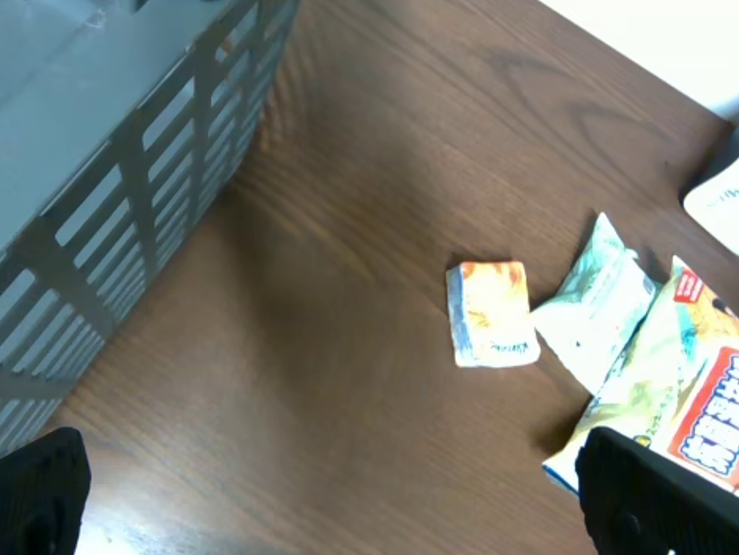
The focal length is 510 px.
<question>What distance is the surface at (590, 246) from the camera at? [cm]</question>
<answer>41.8 centimetres</answer>
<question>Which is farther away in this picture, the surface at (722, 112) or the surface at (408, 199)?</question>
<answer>The surface at (722, 112)</answer>
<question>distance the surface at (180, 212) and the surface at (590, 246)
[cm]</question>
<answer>31.6 centimetres</answer>
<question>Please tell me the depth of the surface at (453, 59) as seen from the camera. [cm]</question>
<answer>46.6 centimetres</answer>
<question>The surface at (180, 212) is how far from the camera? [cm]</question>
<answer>25.2 centimetres</answer>
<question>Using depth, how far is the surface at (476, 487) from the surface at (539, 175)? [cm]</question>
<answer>26.2 centimetres</answer>
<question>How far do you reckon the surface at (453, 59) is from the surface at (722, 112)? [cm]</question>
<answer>29.0 centimetres</answer>
